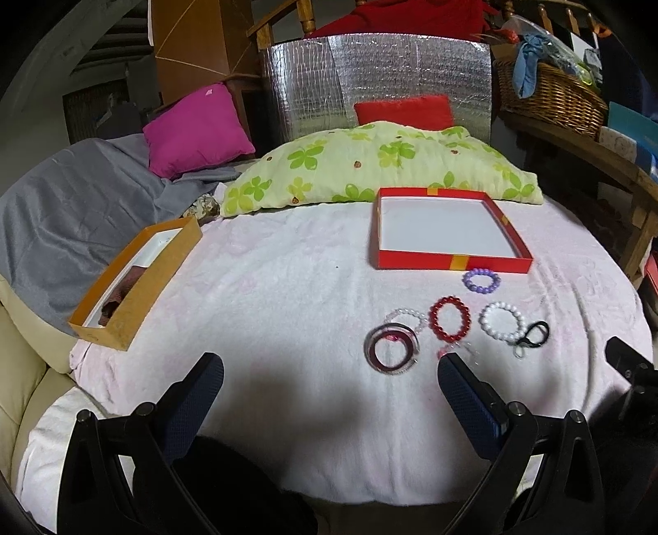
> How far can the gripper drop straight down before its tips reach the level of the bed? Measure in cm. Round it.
The drop is 14cm.
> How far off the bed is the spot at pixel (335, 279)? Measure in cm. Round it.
It's 0cm up.
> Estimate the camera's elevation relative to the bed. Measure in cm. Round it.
It's 26cm up.
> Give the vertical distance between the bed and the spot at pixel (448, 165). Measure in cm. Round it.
It's 6cm up.
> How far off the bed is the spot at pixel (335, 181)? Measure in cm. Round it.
It's 4cm up.
